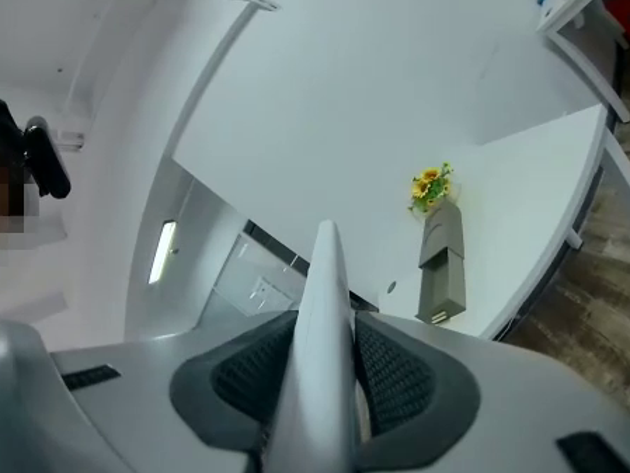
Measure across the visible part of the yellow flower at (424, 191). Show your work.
Real size ≈ 22.0 cm
Opposite edges: (409, 205), (451, 169)
Size in pixels = √((451 − 409)² + (205 − 169)²) = 55 px
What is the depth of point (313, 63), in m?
0.90
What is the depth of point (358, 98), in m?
0.89
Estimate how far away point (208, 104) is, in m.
1.04
